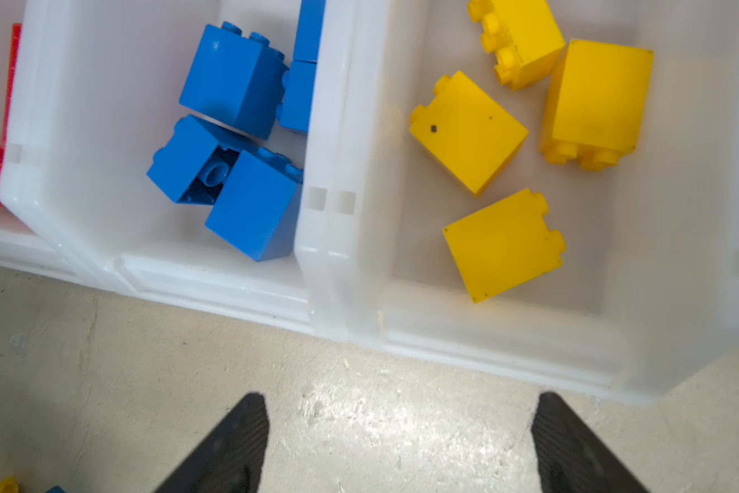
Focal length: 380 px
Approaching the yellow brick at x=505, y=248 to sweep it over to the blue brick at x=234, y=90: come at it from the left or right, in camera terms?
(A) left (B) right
B
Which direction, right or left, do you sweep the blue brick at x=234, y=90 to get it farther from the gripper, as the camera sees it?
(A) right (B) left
B
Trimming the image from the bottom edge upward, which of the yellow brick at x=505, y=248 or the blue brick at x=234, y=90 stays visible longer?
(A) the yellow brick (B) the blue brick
B
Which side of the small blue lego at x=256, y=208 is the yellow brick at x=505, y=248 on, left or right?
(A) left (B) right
B
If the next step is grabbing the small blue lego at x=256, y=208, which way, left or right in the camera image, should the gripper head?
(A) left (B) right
A
